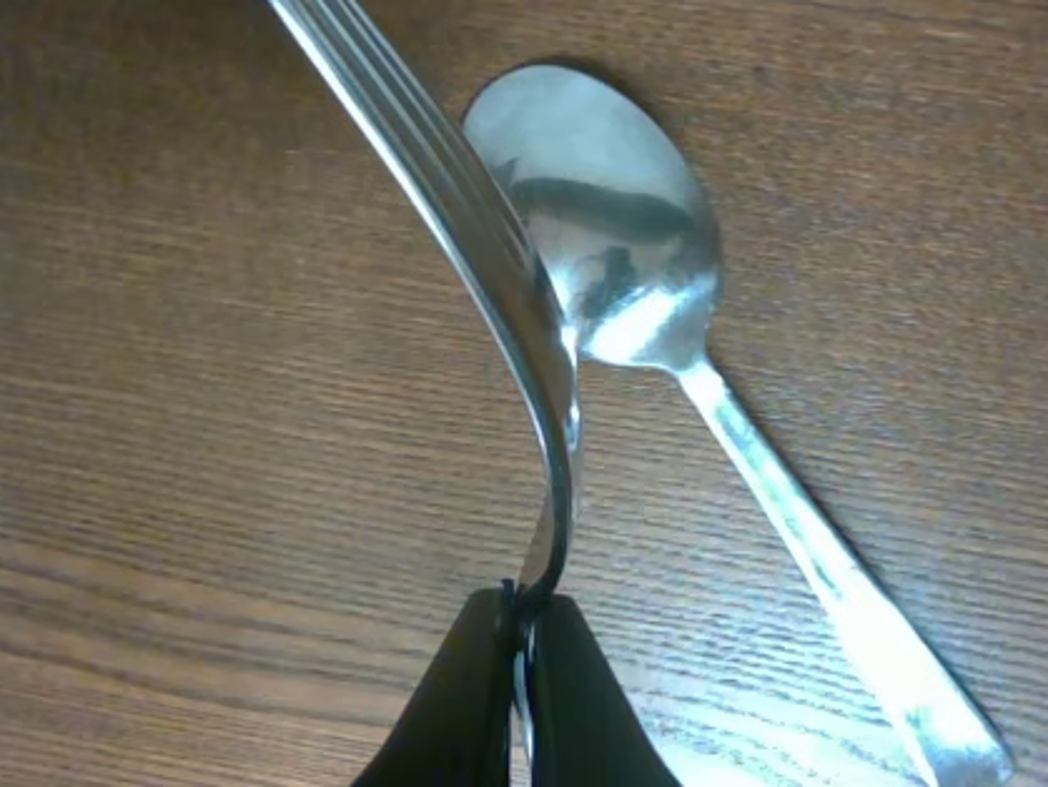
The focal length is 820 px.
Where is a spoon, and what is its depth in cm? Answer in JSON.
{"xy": [582, 159], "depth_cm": 16.4}
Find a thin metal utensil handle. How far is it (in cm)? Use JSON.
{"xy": [938, 723], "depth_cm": 18.1}
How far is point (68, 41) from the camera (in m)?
0.172
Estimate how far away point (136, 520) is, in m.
0.186
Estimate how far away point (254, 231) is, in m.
0.176
